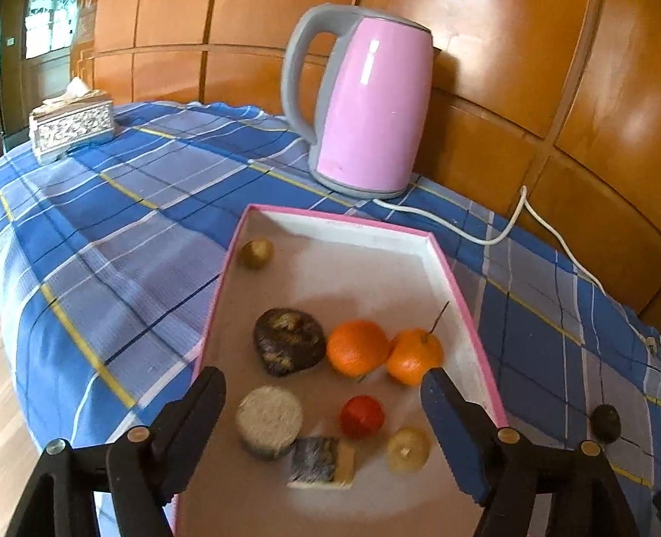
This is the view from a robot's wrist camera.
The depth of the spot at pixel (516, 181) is 459 mm.
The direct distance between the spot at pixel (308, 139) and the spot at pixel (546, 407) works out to 407 mm.
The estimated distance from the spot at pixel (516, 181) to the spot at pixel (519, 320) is 287 mm.
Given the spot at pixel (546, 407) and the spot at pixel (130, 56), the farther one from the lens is the spot at pixel (130, 56).
